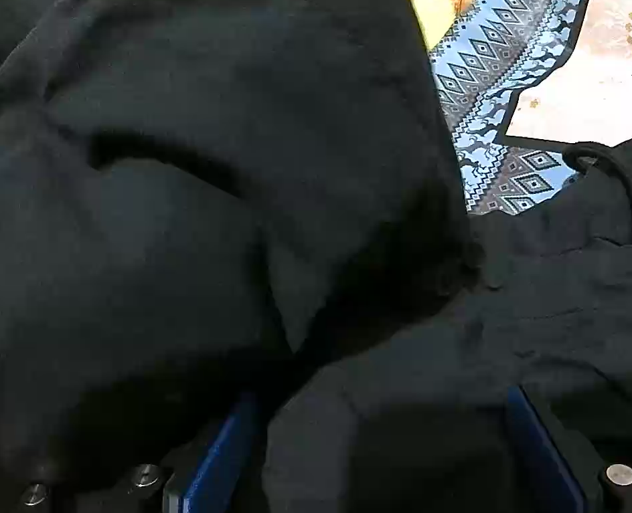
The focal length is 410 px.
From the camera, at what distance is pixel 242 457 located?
92 mm

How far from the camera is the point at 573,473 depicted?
0.060 meters

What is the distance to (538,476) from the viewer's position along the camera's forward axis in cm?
7.2

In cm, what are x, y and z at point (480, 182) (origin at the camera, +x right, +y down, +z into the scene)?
(8.6, -4.0, 20.5)

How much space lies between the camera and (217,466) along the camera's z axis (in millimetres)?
78

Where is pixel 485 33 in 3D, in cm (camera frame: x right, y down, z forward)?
(11.4, -16.5, 24.9)

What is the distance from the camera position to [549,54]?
227 millimetres

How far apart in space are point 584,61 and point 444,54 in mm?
96

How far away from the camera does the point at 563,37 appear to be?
230 mm

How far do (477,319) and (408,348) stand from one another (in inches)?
0.95

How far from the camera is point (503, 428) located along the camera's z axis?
0.095 meters

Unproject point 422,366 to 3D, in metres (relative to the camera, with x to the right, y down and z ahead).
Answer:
(0.030, 0.032, 0.112)

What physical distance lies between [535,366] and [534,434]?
32 millimetres

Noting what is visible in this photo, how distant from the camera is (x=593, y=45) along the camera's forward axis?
0.215 m

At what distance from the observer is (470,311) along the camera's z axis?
0.398 ft

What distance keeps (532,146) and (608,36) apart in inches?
5.26

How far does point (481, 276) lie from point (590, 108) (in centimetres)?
14.4
